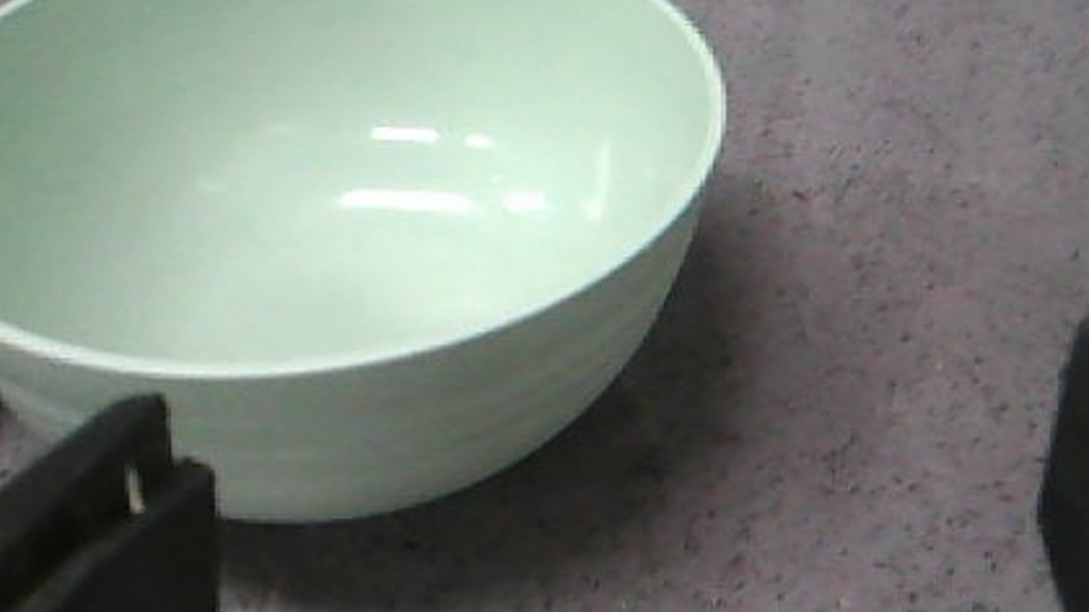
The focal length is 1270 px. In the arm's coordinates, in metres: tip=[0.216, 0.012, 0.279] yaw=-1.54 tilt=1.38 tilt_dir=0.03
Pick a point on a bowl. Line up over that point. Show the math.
Bowl: pixel (346, 185)
Spot straight below the gripper: below the picture
Gap right in the picture: about -0.086 m
Gap up in the picture: about 0.254 m
Picture right, in the arm's axes = (cos(yaw), sin(yaw)) = (cos(-1.54), sin(-1.54)) = (0.031, -1.000)
Picture up, in the arm's axes = (-sin(yaw), cos(yaw)) = (1.000, 0.031)
Move = gap right * picture right + gap up * picture up = -0.086 * (0.031, -1.000) + 0.254 * (1.000, 0.031) = (0.251, 0.094) m
Goal = tip + move = (0.216, 0.012) + (0.251, 0.094) = (0.467, 0.106) m
Length of the move = sqrt(0.251^2 + 0.094^2) = 0.268 m
Already lined up (within 0.02 m)? 0.268 >= 0.02, so no
